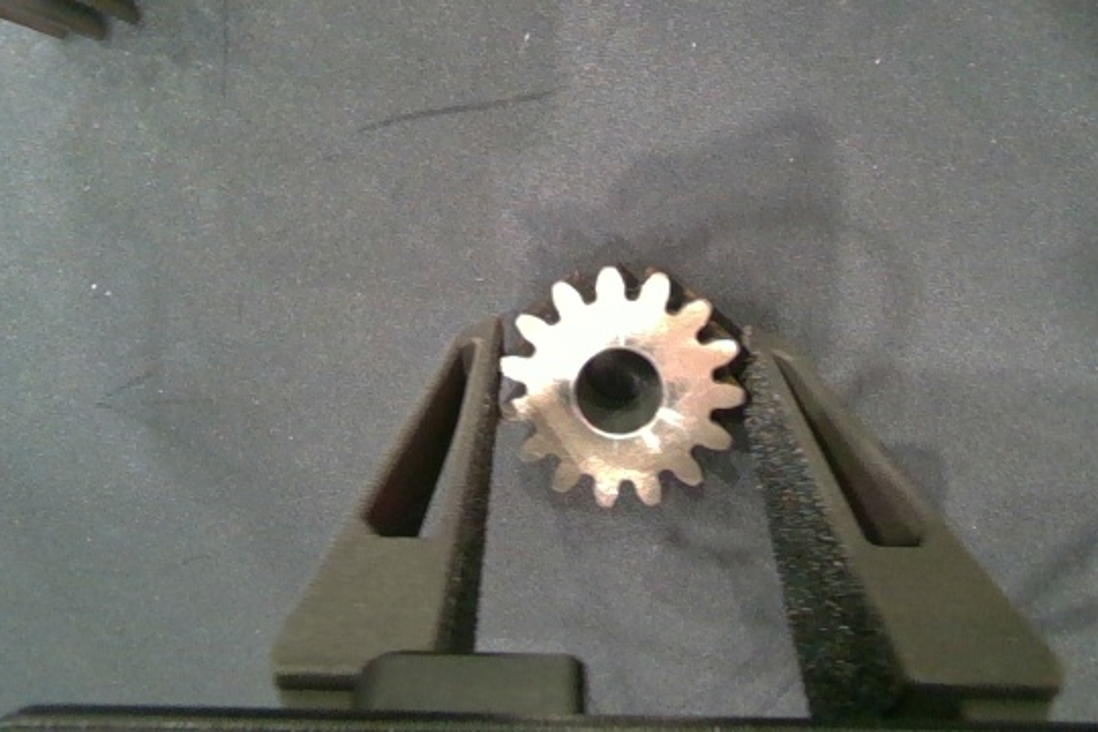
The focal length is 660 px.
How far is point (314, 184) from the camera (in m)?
0.132
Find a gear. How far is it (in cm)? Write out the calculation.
Position in the image: (621, 397)
Endpoints: (608, 267), (636, 495)
Size in pixels = √((636 - 608)² + (495 - 267)²) = 230 px
Actual size ≈ 4.2 cm
Depth = focal length × actual size / size in pixels = 660 × 4.2 / 230 = 12.1 cm
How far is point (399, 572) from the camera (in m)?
0.072
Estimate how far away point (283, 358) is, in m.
0.141
